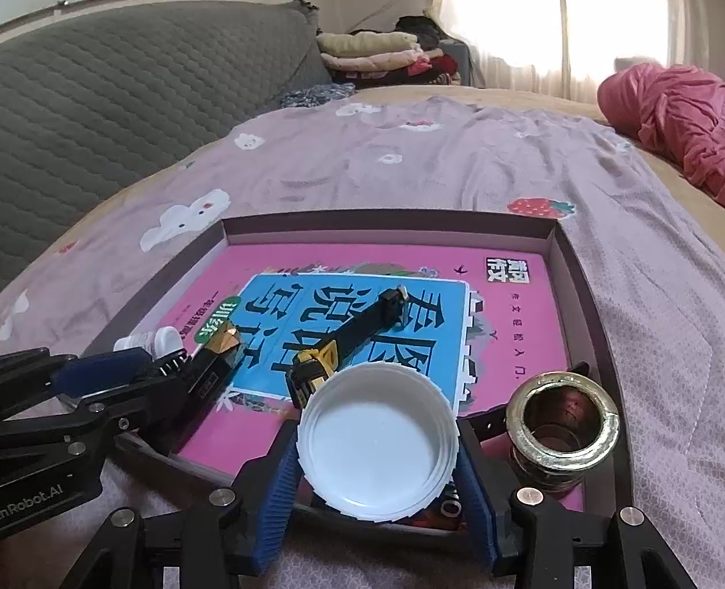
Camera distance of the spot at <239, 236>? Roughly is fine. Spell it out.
Thirty-three centimetres.

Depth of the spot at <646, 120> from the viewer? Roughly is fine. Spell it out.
Fifty-six centimetres.

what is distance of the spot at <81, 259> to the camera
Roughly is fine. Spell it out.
Thirty-eight centimetres.

